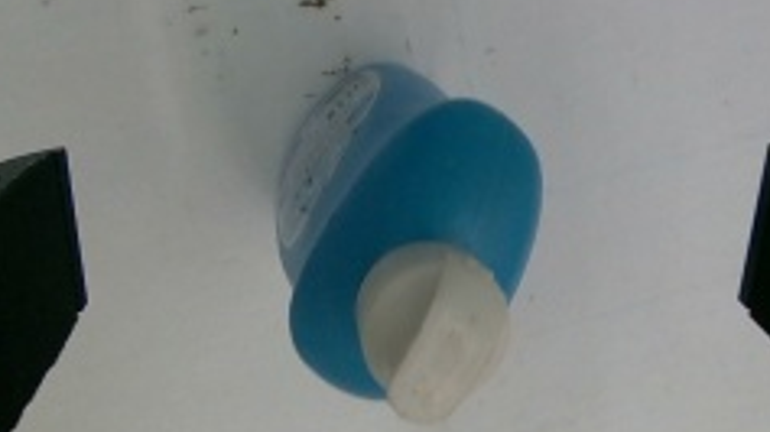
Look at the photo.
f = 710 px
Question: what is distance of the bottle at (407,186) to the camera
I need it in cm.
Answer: ~16.9 cm

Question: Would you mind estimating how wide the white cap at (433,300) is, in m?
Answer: ~0.032 m

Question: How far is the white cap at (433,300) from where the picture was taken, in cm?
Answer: ~14.5 cm

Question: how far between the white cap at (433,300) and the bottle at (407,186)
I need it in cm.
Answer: ~3.3 cm

